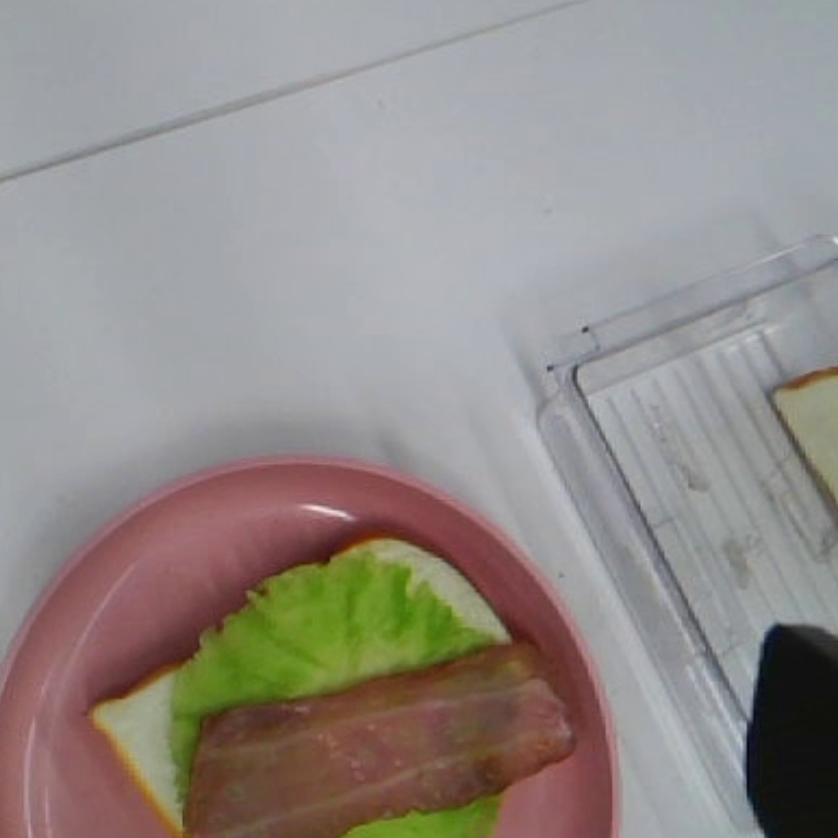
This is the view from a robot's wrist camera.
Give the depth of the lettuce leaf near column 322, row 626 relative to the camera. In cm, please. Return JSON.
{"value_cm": 36.1}

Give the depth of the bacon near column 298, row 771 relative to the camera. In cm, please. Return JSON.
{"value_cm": 34.4}

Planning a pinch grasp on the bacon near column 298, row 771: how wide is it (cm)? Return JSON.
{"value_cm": 4.2}

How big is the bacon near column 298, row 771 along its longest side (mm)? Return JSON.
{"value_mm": 129}

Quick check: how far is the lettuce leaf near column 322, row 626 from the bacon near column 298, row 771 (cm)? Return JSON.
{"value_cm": 4.7}

